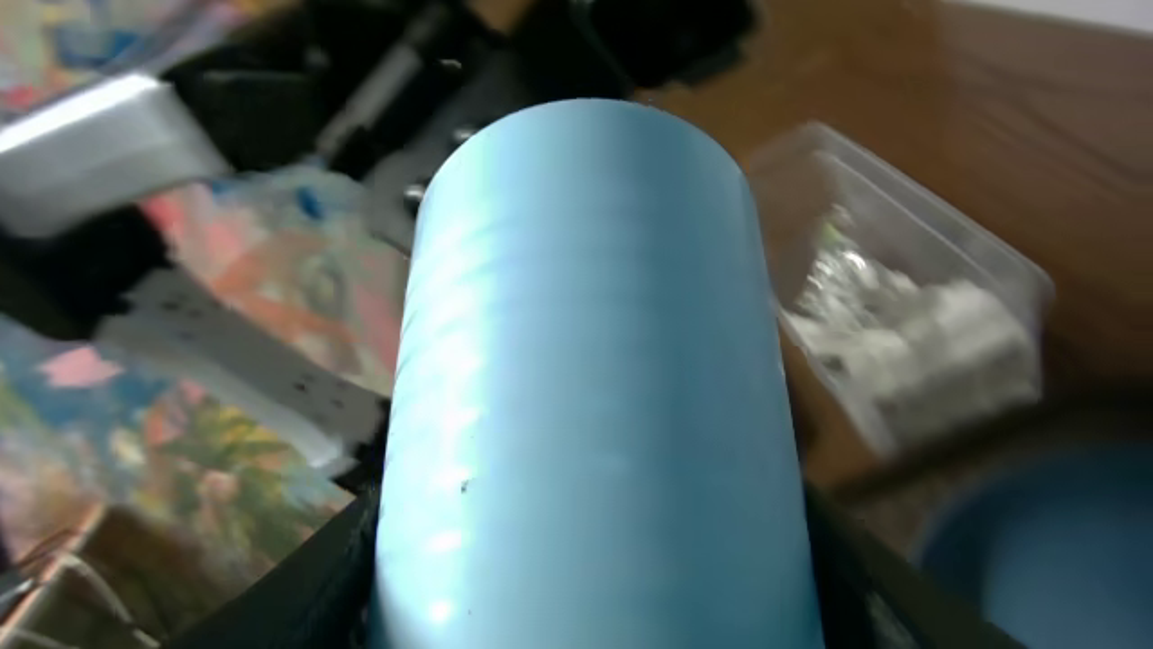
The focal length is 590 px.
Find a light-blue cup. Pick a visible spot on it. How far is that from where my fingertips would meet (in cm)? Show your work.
Where the fingertips would meet: pixel (569, 537), depth ≈ 9.5 cm
Light-blue cup: pixel (595, 511), depth ≈ 6.8 cm
Forward = object depth − fingertip depth = 6.8 − 9.5 = -2.7 cm
Right of the fingertips ≈ 0.3 cm
Down from the fingertips ≈ -1.3 cm
Distance = √(forward² + right² + down²) = √((-2.7)² + 0.3² + (-1.3)²) = 3.0 cm
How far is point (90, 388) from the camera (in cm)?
119.6
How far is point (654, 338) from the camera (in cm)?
7.9
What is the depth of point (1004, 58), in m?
0.630
